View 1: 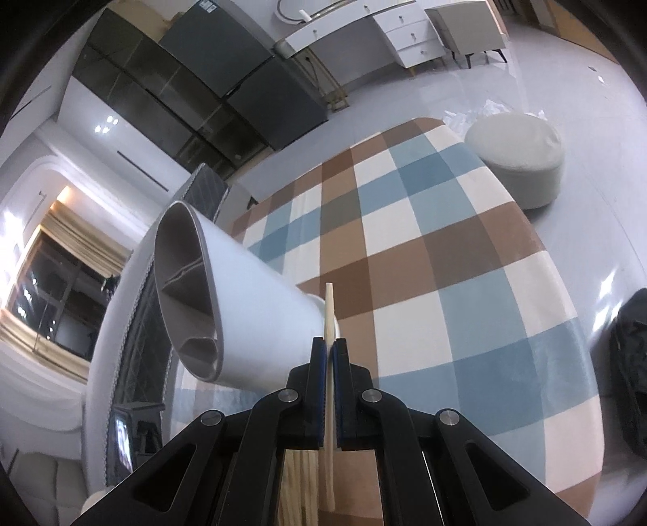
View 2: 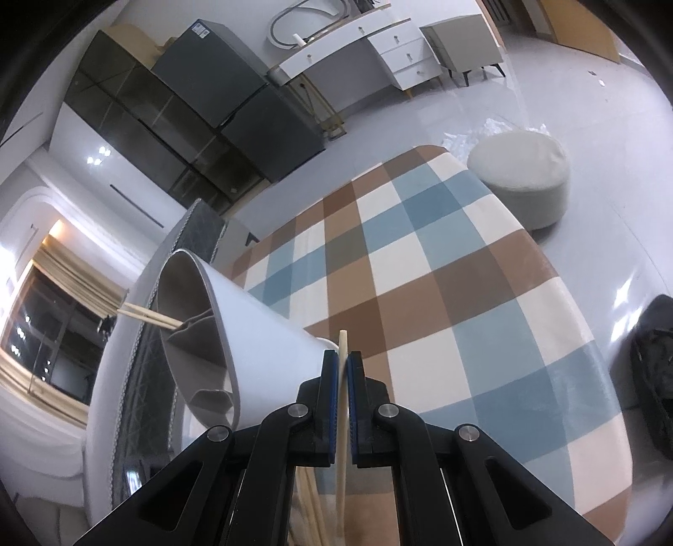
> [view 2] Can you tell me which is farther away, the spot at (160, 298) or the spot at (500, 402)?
spot at (160, 298)
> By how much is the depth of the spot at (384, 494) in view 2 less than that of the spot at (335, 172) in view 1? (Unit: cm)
23.2
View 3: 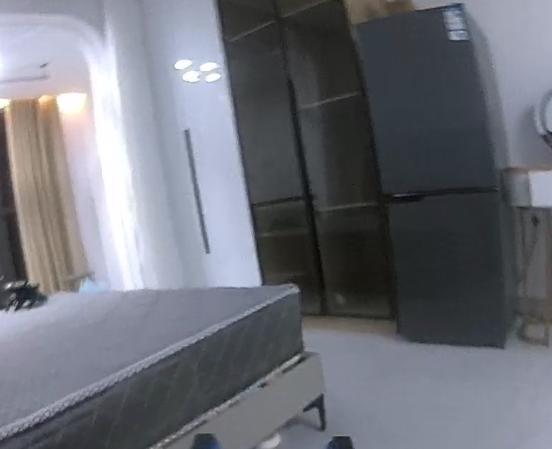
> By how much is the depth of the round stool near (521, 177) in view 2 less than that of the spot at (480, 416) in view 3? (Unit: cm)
72.7
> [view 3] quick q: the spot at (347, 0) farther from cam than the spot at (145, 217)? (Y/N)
N
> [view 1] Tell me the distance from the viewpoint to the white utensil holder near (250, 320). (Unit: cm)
15.1
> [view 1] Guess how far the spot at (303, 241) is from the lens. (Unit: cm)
34.8
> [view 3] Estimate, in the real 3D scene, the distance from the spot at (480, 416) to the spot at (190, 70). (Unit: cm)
237.1
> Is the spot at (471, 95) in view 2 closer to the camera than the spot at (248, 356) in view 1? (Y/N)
N
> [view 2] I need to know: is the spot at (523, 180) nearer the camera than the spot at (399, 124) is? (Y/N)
Y
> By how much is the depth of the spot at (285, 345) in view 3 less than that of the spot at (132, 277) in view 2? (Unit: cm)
113.4
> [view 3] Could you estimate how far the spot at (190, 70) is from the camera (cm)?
257.9
